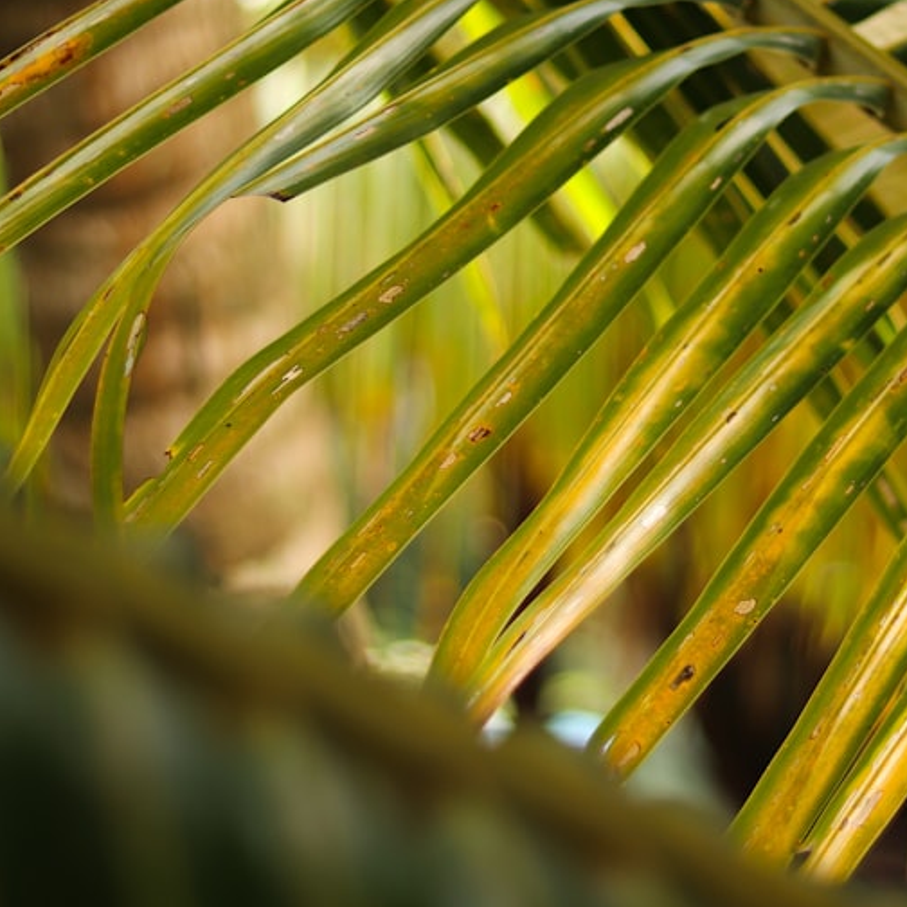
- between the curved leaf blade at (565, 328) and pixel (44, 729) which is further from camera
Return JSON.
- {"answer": "curved leaf blade at (565, 328)"}
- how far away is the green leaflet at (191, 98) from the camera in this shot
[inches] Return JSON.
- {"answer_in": 38.2}
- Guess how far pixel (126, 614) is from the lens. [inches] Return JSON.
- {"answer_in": 18.2}
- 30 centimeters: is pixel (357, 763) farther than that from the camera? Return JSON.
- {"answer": true}
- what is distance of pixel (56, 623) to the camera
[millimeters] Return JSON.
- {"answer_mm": 462}
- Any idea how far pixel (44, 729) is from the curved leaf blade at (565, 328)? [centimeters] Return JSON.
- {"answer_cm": 54.7}
